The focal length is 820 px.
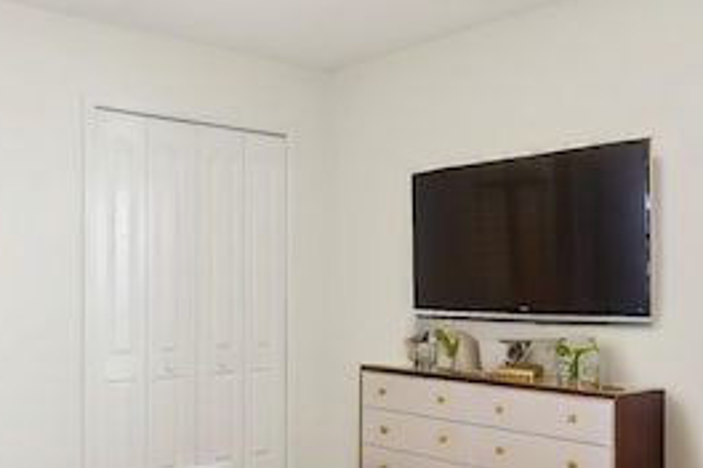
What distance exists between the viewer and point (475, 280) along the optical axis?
4.45 metres

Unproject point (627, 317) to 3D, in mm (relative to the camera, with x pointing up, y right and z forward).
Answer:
(-388, 1219, 3838)

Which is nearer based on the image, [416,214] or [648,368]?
[648,368]

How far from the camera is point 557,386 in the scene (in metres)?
3.78

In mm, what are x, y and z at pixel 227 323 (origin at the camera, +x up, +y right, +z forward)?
(-535, -744, 4799)

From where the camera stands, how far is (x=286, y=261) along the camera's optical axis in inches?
202

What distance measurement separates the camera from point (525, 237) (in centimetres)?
422

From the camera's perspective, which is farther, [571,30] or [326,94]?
[326,94]

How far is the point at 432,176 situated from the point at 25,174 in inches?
86.2

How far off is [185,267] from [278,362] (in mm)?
917

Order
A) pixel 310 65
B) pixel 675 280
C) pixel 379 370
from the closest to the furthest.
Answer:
pixel 675 280
pixel 379 370
pixel 310 65

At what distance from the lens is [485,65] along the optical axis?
4.56 meters

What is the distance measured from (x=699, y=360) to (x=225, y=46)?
9.77 ft

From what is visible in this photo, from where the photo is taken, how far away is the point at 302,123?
528 cm

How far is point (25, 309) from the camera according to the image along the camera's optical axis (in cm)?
393

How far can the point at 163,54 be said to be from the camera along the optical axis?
4.56m

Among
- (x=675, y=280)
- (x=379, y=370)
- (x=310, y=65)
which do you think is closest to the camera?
(x=675, y=280)

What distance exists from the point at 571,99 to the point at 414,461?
196cm

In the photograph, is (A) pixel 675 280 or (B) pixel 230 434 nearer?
(A) pixel 675 280

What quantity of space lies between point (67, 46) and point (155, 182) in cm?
84

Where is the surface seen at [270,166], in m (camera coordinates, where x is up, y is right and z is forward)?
(0.41, -0.51, 5.07)

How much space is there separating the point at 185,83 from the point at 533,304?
2249 mm

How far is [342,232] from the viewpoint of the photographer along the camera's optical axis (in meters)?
5.35
